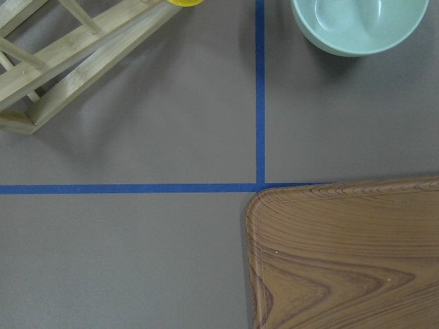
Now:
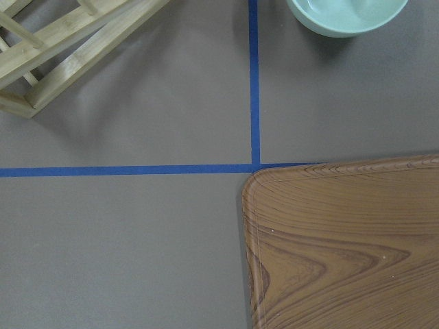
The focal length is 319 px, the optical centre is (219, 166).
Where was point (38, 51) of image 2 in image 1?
[40, 72]
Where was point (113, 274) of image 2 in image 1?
[115, 293]
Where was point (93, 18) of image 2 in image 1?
[96, 37]
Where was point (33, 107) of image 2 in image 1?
[34, 124]
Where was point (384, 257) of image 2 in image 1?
[389, 279]
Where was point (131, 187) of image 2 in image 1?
[133, 205]
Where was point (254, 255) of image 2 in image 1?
[258, 276]
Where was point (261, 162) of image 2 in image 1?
[266, 181]
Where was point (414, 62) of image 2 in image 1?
[424, 81]
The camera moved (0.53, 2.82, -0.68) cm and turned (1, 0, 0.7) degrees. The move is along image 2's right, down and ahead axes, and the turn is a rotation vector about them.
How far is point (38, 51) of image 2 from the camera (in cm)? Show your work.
In image 1: (40, 72)
Lens distortion: small
Corrected for the turn = (40, 72) rotated by (-1, 0, -0.7) degrees = (40, 80)
Parallax in y = 80 − 51 = 29 px
Pixels from centre = 80 − 166 = -86 px
Depth = (focal length × move down − pixels from centre × move ahead) ÷ parallax = (319 × 2.82 − (-86) × (-0.68)) ÷ 29 = (899.58 − 58.48) ÷ 29 = 841.1 ÷ 29 = 29.0 cm
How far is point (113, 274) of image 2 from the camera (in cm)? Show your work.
In image 1: (115, 293)
Lens distortion: small
Corrected for the turn = (115, 293) rotated by (-1, 0, -0.7) degrees = (116, 301)
Parallax in y = 301 − 274 = 27 px
Pixels from centre = 301 − 166 = 135 px
Depth = (focal length × move down − pixels from centre × move ahead) ÷ parallax = (319 × 2.82 − 135 × (-0.68)) ÷ 27 = (899.58 − (-91.8)) ÷ 27 = 991.38 ÷ 27 = 36.7 cm
